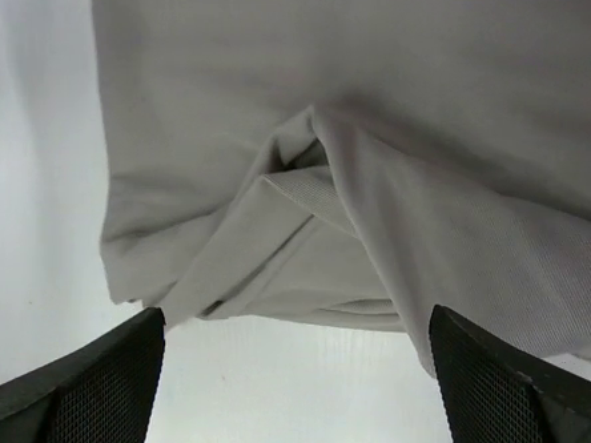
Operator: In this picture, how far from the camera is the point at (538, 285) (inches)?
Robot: The camera is 8.1 inches from the point at (538, 285).
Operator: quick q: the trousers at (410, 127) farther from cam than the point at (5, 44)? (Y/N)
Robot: N.
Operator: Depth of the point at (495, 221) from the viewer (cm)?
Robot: Its depth is about 20.9 centimeters.
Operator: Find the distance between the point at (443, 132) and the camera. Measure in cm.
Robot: About 24.8 centimeters.
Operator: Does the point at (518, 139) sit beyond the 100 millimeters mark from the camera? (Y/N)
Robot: Y.
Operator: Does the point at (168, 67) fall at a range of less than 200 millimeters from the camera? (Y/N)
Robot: N.
